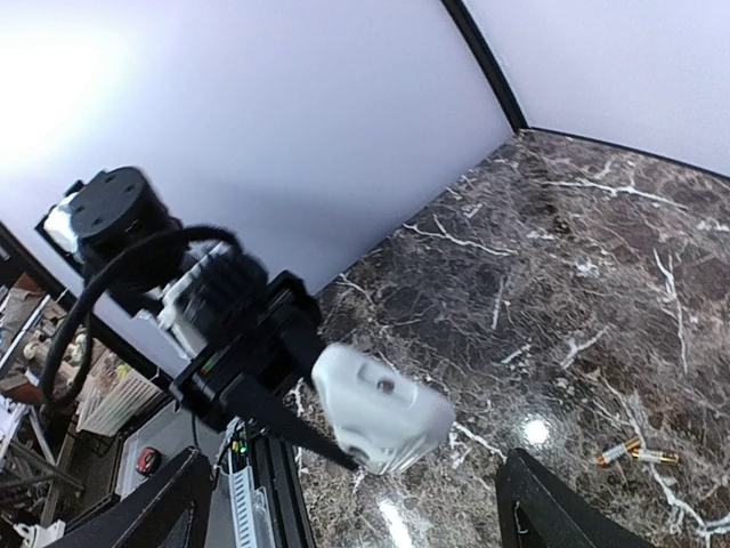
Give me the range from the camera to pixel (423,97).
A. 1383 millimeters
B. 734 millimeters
B

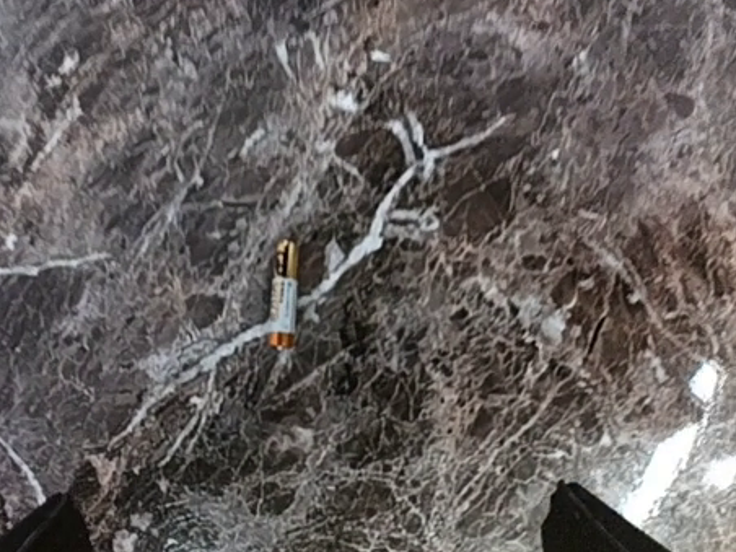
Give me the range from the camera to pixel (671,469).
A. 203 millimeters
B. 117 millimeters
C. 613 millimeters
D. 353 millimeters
A

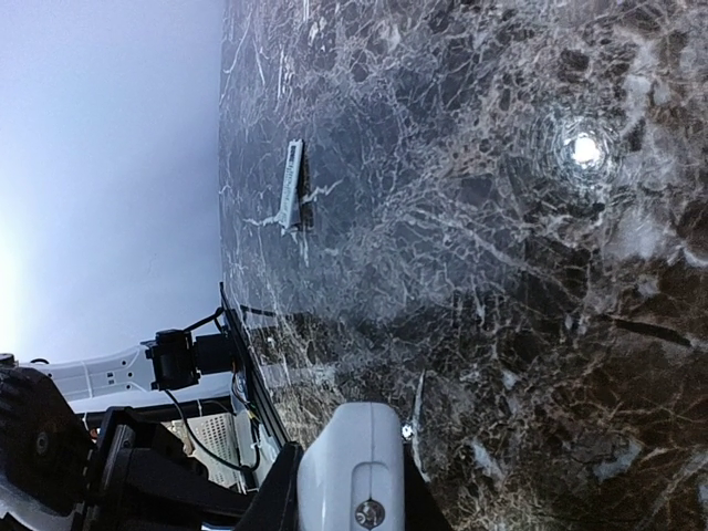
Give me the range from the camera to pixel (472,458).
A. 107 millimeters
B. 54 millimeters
A

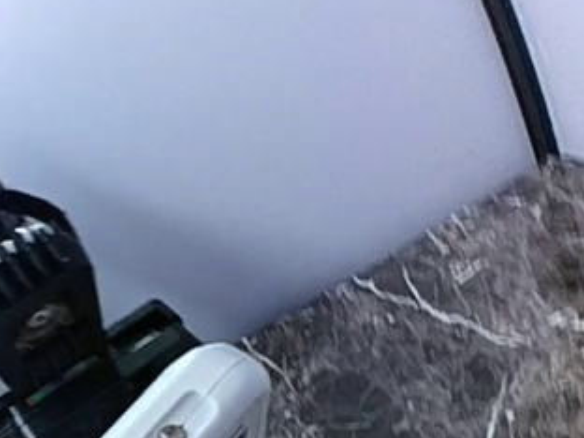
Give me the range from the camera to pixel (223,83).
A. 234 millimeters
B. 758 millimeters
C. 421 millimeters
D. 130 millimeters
B

